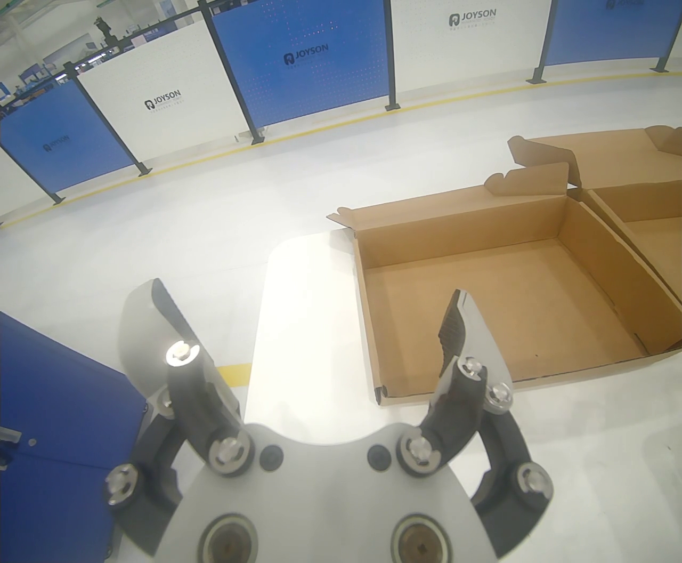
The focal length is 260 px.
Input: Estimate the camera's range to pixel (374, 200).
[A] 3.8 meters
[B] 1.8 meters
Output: [B]
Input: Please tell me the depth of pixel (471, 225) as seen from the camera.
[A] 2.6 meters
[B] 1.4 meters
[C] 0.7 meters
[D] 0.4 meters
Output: [D]
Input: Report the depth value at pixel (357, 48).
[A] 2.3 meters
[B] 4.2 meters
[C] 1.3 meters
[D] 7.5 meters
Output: [A]
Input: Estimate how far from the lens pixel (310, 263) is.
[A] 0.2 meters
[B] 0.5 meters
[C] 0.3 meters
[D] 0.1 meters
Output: [B]
